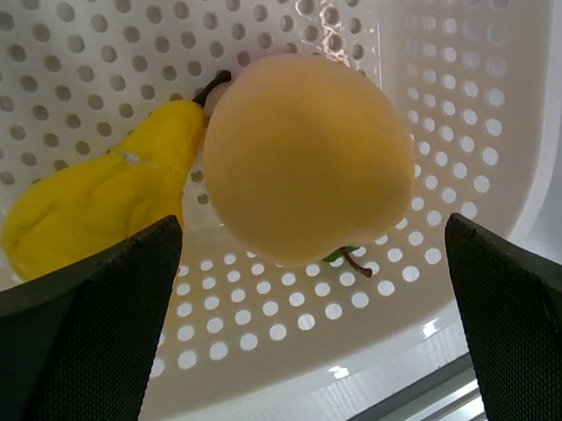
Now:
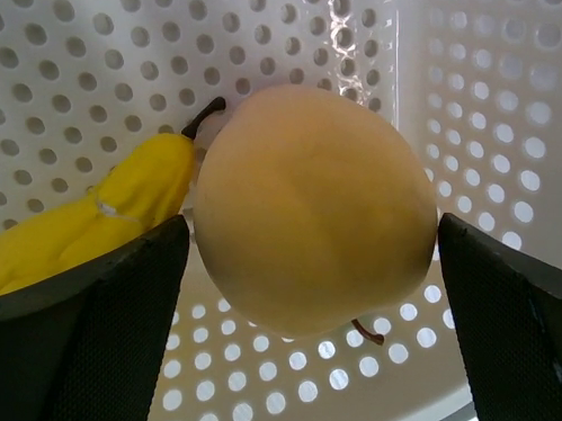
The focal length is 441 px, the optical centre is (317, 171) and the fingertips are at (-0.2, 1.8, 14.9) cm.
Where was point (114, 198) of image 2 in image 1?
[137, 150]
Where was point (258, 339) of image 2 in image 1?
[261, 284]
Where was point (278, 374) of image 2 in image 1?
[279, 310]
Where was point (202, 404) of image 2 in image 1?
[212, 335]
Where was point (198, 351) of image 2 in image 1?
[207, 296]
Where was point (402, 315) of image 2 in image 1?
[389, 258]
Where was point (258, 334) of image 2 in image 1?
[261, 280]
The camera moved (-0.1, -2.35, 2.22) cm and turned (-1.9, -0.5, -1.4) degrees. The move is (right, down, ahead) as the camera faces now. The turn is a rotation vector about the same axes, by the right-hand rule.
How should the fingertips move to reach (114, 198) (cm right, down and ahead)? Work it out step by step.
In image 1: (137, 150)
Lens distortion: small
Without the rotation = (137, 150) rotated by (1.9, 0.5, 1.4) degrees = (142, 131)
Parallax in y = 131 − 198 = -67 px
Pixels from centre = 131 − 171 = -40 px
Depth = (focal length × move down − pixels from centre × move ahead) ÷ parallax = (441 × (-2.35) − (-40) × 2.22) ÷ (-67) = (-1036.35 − (-88.8)) ÷ (-67) = -947.55 ÷ (-67) = 14.1 cm
Right of the camera = (x − centre x) × depth ÷ focal length = (114 − 317) × 14.1 ÷ 441 = -6.5 cm
Down from the camera = (y − centre y) × depth ÷ focal length = (198 − 171) × 14.1 ÷ 441 = 0.9 cm
Offset = (right, down, depth) − fingertips = (-6.5, 0.9, 14.1) − (-0.2, 1.8, 14.9) = (-6.3, -0.9, -0.8) cm
Between the fingers? no
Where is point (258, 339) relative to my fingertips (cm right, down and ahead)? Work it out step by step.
In image 1: (261, 284)
Lens distortion: small
Without the rotation = (261, 284) rotated by (1.9, 0.5, 1.4) degrees = (263, 267)
Parallax in y = 267 − 339 = -72 px
Pixels from centre = 267 − 171 = 96 px
Depth = (focal length × move down − pixels from centre × move ahead) ÷ parallax = (441 × (-2.35) − 96 × 2.22) ÷ (-72) = (-1036.35 − 213.12) ÷ (-72) = -1249.47 ÷ (-72) = 17.4 cm
Right of the camera = (x − centre x) × depth ÷ focal length = (258 − 317) × 17.4 ÷ 441 = -2.3 cm
Down from the camera = (y − centre y) × depth ÷ focal length = (339 − 171) × 17.4 ÷ 441 = 6.6 cm
Offset = (right, down, depth) − fingertips = (-2.3, 6.6, 17.4) − (-0.2, 1.8, 14.9) = (-2.1, 4.8, 2.5) cm
Between the fingers? no
